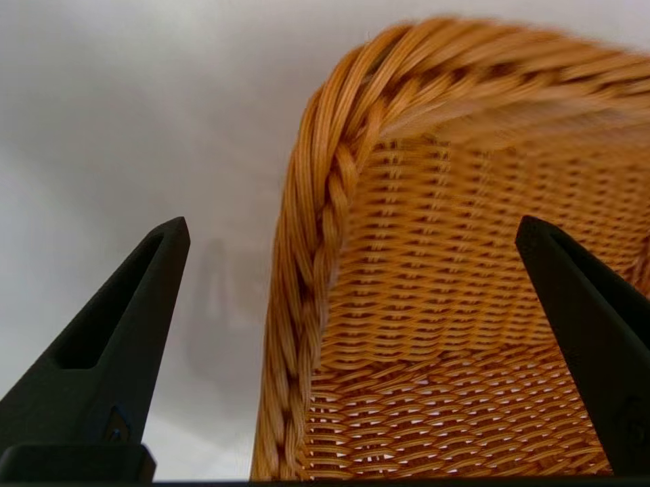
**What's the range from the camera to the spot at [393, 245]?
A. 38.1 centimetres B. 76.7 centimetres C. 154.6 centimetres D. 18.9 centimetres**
D

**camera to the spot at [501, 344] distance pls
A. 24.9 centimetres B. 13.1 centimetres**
A

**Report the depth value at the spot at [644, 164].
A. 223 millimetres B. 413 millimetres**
A

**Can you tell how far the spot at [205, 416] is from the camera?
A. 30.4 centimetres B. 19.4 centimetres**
B

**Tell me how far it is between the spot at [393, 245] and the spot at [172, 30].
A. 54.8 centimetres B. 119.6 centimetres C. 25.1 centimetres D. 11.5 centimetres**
D

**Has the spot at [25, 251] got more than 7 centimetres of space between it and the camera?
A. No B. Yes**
B

